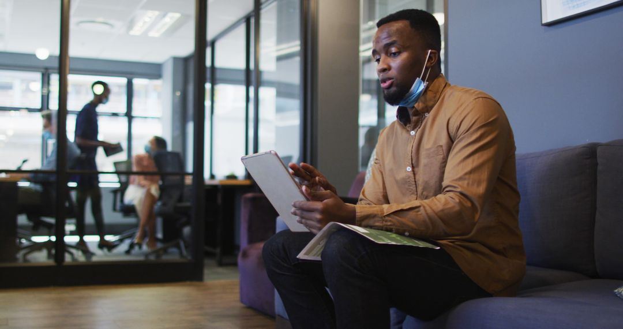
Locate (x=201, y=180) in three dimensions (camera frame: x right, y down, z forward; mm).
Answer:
(-831, 124, 4582)

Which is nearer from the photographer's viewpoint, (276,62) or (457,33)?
(457,33)

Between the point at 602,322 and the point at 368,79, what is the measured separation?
354cm

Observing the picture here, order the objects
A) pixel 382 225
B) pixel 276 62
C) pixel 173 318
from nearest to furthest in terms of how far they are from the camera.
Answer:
1. pixel 382 225
2. pixel 173 318
3. pixel 276 62

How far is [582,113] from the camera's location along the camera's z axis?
95.1 inches

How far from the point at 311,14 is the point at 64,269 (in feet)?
8.65

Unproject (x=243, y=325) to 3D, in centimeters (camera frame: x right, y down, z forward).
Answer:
(-34, 79, 298)

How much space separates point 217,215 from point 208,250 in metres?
0.36

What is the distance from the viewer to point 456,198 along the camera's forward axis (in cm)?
149

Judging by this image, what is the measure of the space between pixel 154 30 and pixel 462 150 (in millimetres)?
3547

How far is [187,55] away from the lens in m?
4.55

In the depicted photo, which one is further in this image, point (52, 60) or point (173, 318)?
point (52, 60)

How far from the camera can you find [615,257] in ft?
6.17

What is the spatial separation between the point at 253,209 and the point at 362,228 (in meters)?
2.16

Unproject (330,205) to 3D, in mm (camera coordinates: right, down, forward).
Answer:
(47, 103, 1508)

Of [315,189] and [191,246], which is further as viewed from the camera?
[191,246]

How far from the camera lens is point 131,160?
14.7 ft

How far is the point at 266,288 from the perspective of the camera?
3.18 metres

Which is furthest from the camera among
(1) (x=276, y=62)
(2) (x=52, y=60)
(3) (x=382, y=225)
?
(1) (x=276, y=62)

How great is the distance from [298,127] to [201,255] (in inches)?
50.6

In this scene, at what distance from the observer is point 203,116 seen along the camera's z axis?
456 cm

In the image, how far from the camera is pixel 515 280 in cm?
162

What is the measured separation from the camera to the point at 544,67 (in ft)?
8.52
